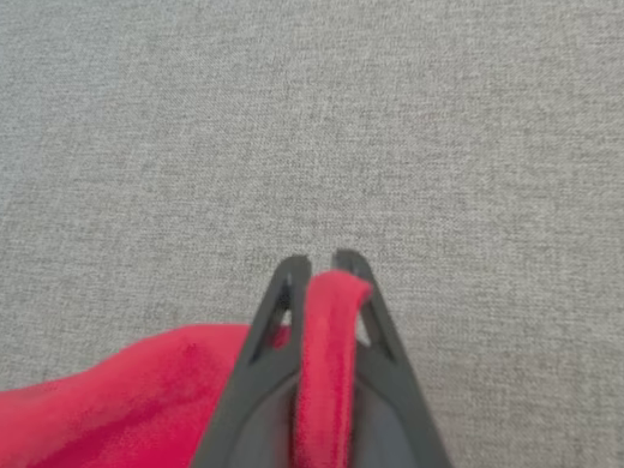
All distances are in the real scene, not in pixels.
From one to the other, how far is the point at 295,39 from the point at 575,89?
96 mm

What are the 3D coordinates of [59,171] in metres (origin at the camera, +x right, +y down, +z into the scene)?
(-0.090, -0.023, 0.210)

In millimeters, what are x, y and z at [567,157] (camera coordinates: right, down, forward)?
(72, -22, 167)

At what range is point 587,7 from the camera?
0.619ft

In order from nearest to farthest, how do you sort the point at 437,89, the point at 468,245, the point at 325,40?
the point at 468,245 < the point at 437,89 < the point at 325,40

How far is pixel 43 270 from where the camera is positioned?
194 mm

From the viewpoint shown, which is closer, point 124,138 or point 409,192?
point 409,192

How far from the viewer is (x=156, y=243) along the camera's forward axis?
18.8 cm

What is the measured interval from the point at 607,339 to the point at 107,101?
0.602 feet

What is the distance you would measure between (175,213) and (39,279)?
5.0 cm

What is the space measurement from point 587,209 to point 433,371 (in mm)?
60

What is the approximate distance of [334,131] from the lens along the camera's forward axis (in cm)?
19.0

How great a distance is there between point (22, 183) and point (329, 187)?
4.51 inches

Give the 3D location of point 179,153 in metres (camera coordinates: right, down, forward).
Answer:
(-0.045, -0.028, 0.201)

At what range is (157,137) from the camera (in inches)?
8.14

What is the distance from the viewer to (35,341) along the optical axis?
0.598 feet

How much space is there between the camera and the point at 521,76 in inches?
7.18

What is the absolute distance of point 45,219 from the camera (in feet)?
0.665

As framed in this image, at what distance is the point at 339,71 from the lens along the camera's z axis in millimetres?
201

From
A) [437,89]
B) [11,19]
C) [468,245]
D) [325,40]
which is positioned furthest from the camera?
[11,19]
